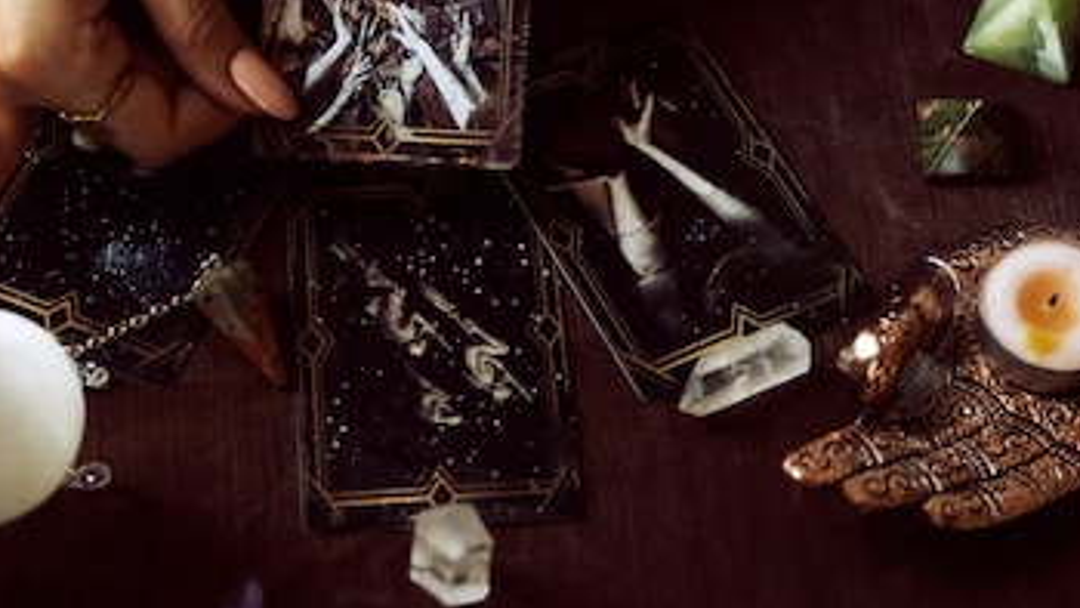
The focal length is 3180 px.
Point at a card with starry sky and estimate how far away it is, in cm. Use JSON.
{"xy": [674, 208], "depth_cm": 84.4}
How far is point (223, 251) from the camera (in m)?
0.828
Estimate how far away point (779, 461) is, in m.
0.804
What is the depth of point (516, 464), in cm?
79.9
